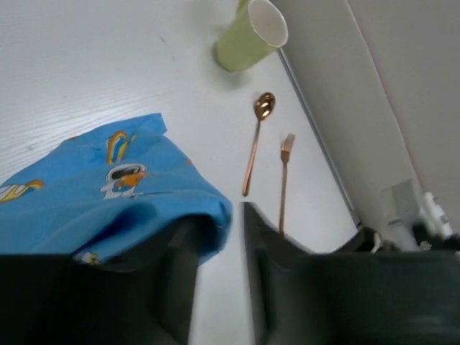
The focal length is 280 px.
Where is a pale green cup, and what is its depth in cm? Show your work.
Pixel: (257, 31)
Edge pixels: (236, 16), (262, 57)
Size in the image = √((262 - 236)² + (57 - 16)²) = 49 px
Physical size ≈ 7.3 cm
Depth = focal length · physical size / size in the image = 280 · 7.3 / 49 = 41.7 cm
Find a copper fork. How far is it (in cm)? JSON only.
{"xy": [286, 147], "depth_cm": 56.5}
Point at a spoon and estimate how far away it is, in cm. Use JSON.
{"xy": [264, 106], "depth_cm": 53.0}
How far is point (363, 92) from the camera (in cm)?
58.2
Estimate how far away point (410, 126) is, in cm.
55.0
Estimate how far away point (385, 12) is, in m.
0.497
